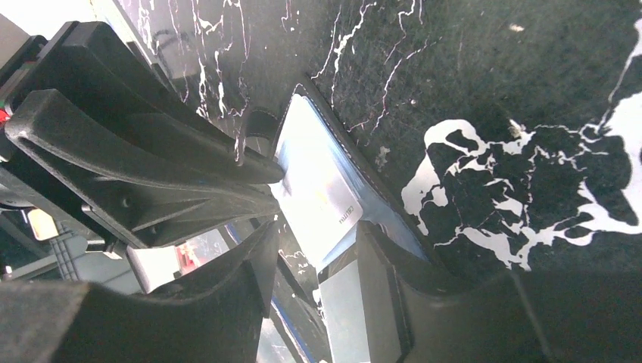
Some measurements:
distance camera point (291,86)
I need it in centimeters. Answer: 17.2 centimeters
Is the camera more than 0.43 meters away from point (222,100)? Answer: nope
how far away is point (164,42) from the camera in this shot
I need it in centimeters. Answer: 32.0 centimeters
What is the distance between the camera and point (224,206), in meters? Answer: 0.189 meters
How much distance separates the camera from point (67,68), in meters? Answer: 0.140 meters
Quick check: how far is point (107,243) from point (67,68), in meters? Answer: 0.090 meters
